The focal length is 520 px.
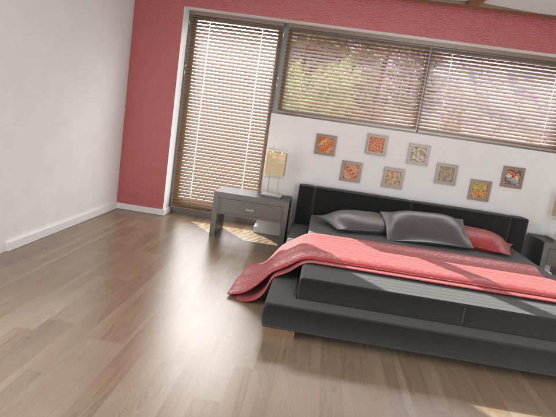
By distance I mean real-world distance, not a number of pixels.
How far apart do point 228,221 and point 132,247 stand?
1591mm

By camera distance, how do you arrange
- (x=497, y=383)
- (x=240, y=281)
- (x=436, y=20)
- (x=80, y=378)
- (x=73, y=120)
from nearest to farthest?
(x=80, y=378) → (x=497, y=383) → (x=240, y=281) → (x=73, y=120) → (x=436, y=20)

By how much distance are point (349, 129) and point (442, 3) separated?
137 centimetres

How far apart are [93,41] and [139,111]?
99 cm

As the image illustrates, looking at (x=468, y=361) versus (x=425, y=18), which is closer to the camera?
(x=468, y=361)

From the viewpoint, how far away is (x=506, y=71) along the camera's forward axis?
5.09 metres

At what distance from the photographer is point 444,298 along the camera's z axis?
2.88m

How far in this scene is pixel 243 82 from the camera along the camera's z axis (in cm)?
527

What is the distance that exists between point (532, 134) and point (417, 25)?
1.60 m

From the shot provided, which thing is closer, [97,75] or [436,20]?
[97,75]

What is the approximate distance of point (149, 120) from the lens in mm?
5254

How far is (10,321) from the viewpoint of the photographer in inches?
100

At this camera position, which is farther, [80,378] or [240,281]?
[240,281]

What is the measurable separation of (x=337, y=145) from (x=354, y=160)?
22 cm

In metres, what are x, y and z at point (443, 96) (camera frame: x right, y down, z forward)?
(1.66, -1.12, 5.18)

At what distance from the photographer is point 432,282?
3.11 m

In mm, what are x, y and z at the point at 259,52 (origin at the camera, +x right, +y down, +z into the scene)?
(-192, -1582, 5215)

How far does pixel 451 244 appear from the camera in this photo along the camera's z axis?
166 inches

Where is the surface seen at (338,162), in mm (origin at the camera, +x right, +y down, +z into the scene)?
(589, -447, 5044)

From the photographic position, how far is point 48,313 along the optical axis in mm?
2700

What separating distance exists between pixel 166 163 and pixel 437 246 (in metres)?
2.79

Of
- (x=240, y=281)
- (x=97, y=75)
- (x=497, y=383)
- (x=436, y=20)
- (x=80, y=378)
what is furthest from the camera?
(x=436, y=20)

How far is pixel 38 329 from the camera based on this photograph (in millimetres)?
2505
